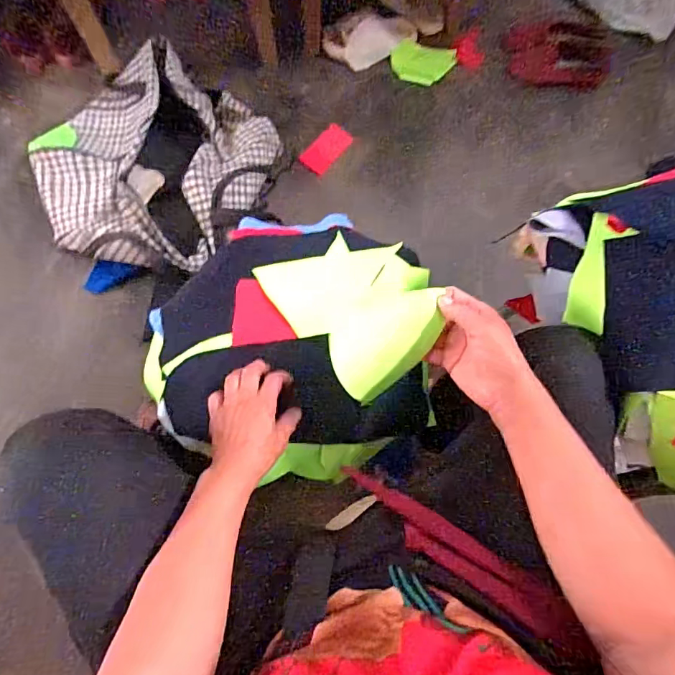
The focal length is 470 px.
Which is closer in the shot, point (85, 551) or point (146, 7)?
point (85, 551)

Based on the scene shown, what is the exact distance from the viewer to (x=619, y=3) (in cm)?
122.2

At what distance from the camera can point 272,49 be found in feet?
3.54

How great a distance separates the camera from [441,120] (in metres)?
1.15

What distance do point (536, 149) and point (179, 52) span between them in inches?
32.14

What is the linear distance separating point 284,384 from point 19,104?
1.02m

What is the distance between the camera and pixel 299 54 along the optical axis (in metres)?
1.10

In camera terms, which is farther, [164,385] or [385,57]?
[385,57]

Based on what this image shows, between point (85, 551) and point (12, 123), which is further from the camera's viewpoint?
point (12, 123)

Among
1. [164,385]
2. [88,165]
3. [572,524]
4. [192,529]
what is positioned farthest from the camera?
[88,165]

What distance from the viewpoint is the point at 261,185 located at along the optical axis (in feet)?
3.26

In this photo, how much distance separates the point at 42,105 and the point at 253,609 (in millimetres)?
1213

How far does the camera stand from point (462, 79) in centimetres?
113.2

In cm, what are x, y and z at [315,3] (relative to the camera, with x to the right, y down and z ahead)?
(-4.9, -75.3, 105.5)

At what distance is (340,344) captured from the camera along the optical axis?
1.881ft

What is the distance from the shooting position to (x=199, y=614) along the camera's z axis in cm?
36.8

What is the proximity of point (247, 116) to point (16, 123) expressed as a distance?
0.52m

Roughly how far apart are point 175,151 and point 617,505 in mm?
974

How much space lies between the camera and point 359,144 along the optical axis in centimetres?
108.9

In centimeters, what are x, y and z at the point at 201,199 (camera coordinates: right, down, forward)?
(-26.0, -26.5, 89.3)

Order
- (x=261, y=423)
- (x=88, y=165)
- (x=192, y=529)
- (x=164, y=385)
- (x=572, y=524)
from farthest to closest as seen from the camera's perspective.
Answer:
(x=88, y=165) → (x=164, y=385) → (x=261, y=423) → (x=192, y=529) → (x=572, y=524)

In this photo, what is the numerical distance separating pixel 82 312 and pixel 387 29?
3.105 feet

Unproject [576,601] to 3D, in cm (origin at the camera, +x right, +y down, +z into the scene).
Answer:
(18.6, 20.5, 36.4)
